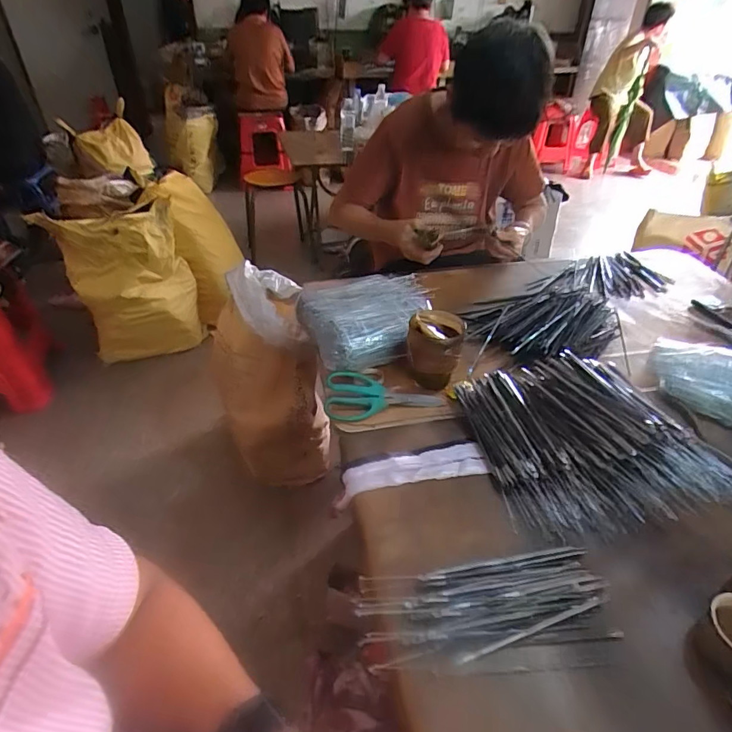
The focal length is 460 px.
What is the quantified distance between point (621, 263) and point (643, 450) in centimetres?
75.2

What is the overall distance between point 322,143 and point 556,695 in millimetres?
2241

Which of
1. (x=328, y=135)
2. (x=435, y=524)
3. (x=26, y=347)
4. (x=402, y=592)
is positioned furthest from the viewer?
(x=328, y=135)

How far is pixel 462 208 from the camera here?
1157mm

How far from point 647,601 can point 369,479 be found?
0.328 metres

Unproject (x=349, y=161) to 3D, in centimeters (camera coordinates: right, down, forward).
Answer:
(-7.7, -95.8, 214.1)

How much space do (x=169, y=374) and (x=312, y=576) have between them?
1.022m

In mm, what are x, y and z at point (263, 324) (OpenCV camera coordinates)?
(-249, -100, 1107)

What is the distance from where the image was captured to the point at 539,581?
19.00 inches

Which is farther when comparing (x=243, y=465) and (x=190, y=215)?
(x=190, y=215)

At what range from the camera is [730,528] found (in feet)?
1.786

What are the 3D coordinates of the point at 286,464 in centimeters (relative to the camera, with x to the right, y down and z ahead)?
(-22.4, 27.8, 128.9)

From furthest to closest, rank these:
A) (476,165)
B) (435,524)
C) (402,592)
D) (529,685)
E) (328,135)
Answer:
1. (328,135)
2. (476,165)
3. (435,524)
4. (402,592)
5. (529,685)

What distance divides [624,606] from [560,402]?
0.264 meters

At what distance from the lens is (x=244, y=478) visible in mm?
1332

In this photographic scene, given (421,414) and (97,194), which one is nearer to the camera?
(421,414)

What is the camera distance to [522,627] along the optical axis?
446 millimetres

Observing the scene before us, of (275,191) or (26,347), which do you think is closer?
(26,347)

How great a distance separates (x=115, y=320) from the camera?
1631mm

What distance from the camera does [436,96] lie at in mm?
1018

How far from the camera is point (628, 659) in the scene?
433 millimetres

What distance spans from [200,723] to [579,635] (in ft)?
1.160

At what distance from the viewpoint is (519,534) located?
0.536 meters
